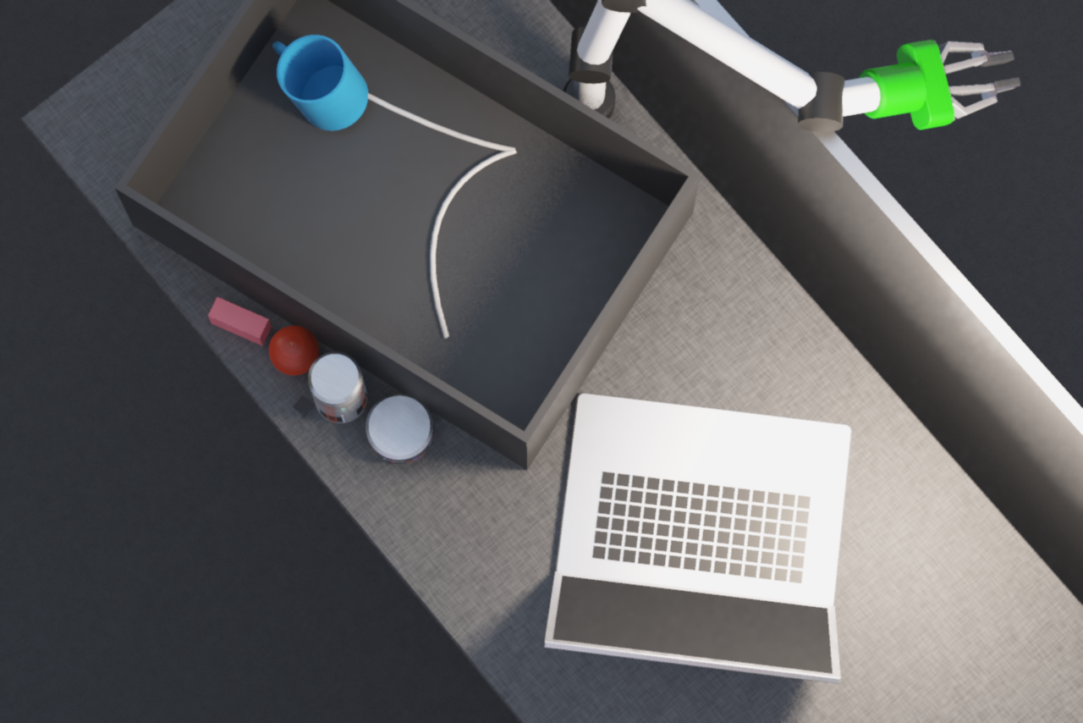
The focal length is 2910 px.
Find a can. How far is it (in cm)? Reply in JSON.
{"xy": [399, 428], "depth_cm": 364.6}
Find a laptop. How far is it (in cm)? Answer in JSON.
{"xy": [701, 538], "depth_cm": 363.8}
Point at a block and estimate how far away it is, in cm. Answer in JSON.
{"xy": [239, 321], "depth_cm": 367.2}
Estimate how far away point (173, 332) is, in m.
4.54
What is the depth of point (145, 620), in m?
4.44
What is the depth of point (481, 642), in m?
3.62
